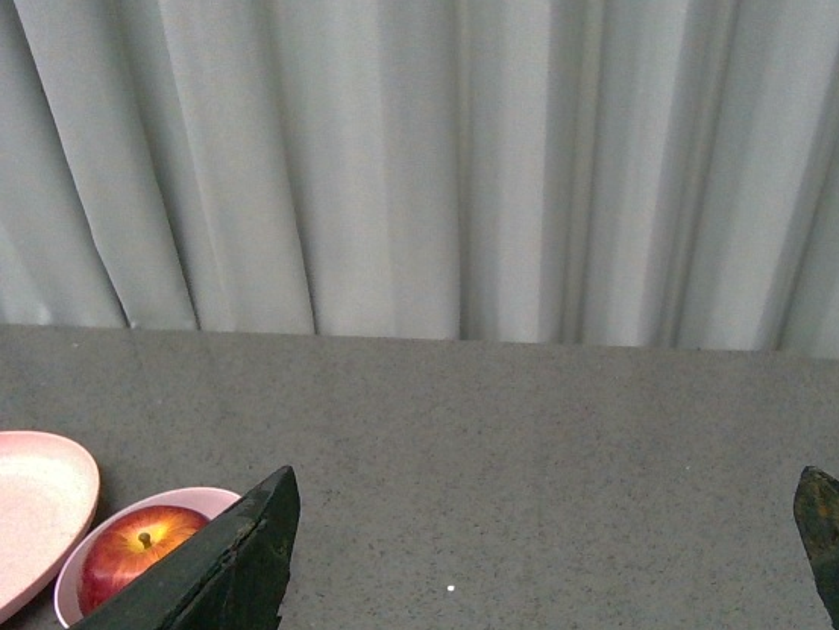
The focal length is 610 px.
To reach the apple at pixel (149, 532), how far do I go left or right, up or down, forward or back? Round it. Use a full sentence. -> To touch the apple at pixel (149, 532), the robot must shift its gripper 0.22 m to the left, 0.22 m down and 0.19 m forward.
